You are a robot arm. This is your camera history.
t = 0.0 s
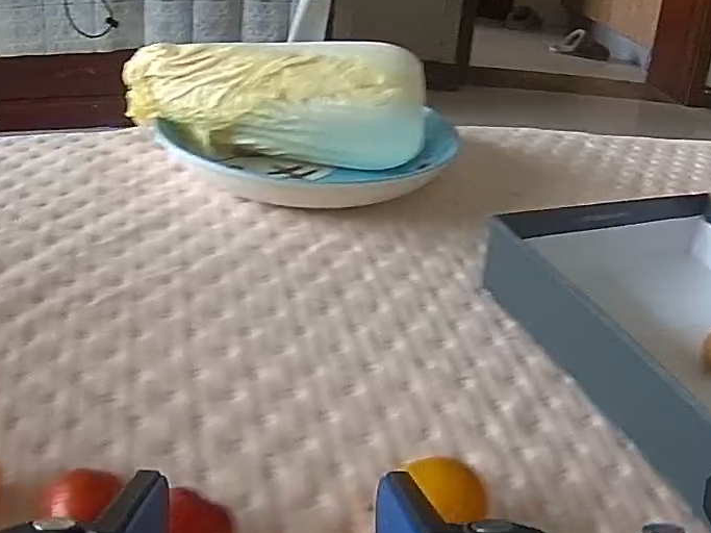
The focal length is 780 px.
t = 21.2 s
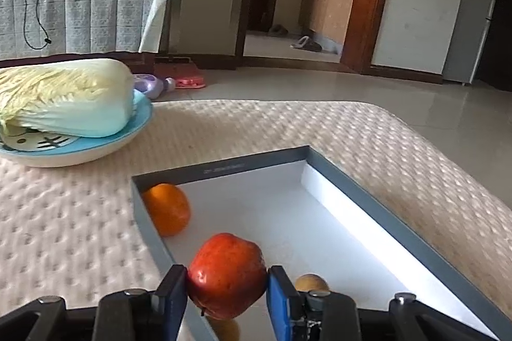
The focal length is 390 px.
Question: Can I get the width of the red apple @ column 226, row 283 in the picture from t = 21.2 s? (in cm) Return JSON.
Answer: {"result_cm": 2.9}

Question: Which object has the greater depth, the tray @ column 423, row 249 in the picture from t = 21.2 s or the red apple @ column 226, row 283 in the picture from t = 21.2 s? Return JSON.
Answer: {"result": "tray"}

